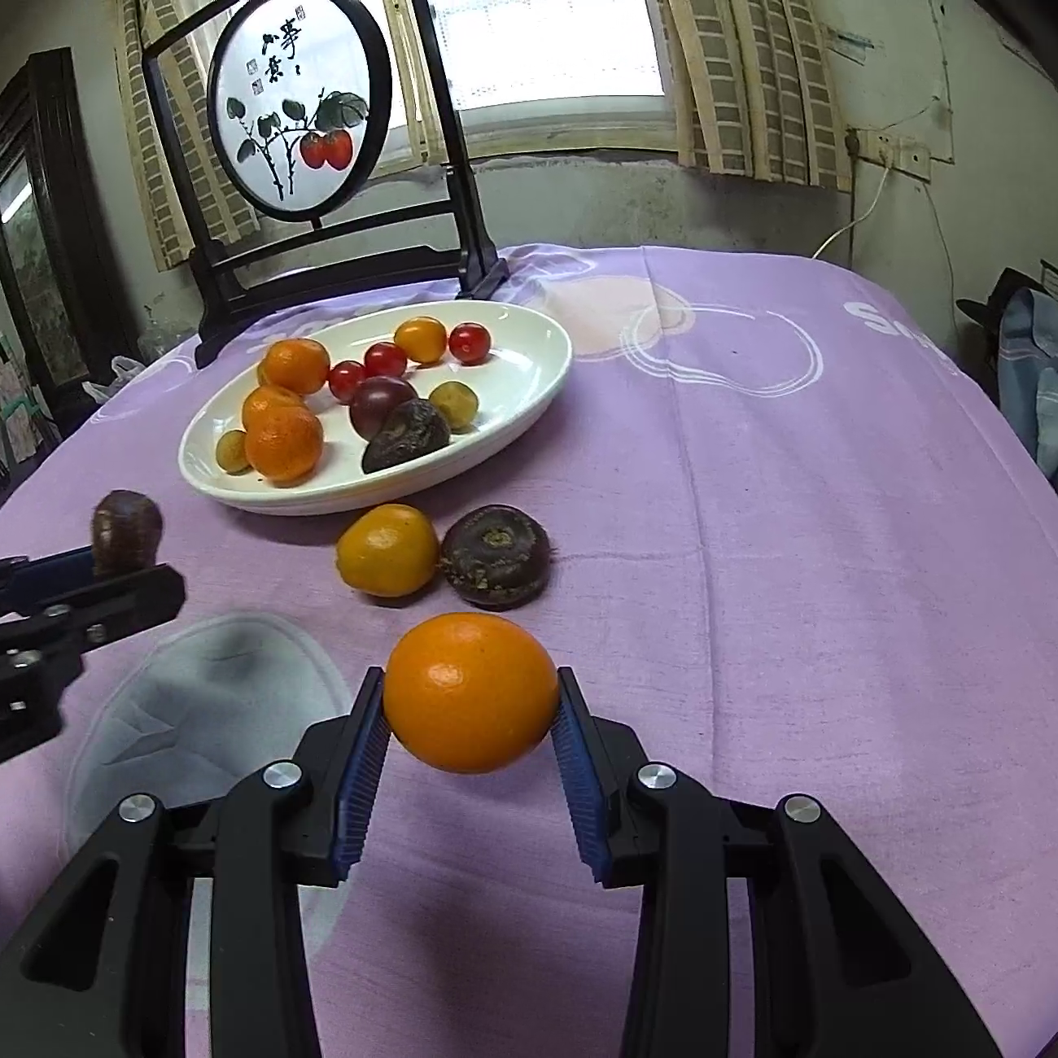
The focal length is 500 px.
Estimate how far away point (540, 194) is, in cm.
85.4
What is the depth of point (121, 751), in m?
0.169
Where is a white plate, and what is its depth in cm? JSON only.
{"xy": [530, 361], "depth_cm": 31.0}
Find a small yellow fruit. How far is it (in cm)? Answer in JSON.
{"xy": [389, 548], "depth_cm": 18.6}
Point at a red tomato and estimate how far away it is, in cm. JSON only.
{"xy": [470, 339], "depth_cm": 32.2}
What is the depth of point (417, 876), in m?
0.126
